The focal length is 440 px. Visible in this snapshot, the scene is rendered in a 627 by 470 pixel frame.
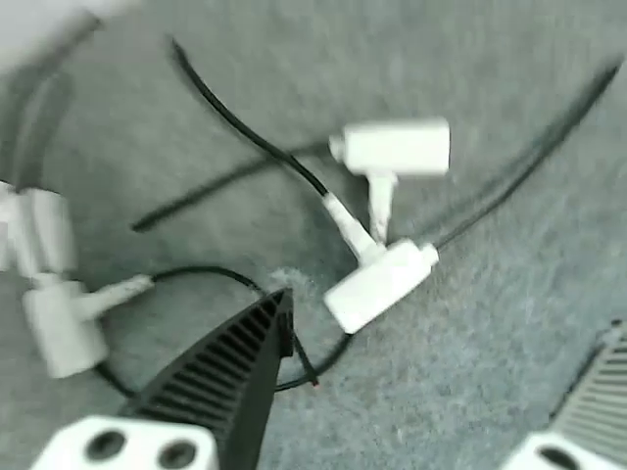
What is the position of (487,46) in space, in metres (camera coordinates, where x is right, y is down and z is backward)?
(0.089, -0.096, -0.225)

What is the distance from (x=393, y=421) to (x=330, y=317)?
60 mm

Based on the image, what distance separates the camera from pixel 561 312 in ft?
0.691

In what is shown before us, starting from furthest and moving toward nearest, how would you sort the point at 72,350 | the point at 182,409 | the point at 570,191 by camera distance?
the point at 72,350 → the point at 570,191 → the point at 182,409

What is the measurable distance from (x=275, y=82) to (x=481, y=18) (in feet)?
0.368

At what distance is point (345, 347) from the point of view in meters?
0.232

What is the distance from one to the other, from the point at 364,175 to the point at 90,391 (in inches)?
8.09

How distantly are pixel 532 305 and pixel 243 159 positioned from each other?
16.9 centimetres

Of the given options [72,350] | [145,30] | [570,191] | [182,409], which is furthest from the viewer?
[145,30]

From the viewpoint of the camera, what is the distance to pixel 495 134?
22.2cm

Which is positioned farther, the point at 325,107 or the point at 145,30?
the point at 145,30

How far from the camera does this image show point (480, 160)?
0.223 m

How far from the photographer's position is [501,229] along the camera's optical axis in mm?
219

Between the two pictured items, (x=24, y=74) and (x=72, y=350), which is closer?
(x=72, y=350)

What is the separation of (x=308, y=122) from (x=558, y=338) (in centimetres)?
16.6

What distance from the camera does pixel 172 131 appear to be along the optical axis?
10.37 inches

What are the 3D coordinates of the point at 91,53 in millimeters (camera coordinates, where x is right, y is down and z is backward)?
(-139, -114, -279)

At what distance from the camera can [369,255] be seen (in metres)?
0.202

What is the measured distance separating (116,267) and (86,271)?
0.067 ft

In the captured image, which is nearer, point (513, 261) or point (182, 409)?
point (182, 409)

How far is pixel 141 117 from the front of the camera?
0.882ft

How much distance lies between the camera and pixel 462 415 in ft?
0.713

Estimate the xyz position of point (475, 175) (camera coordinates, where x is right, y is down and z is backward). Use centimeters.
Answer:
(8.2, -3.0, -22.3)
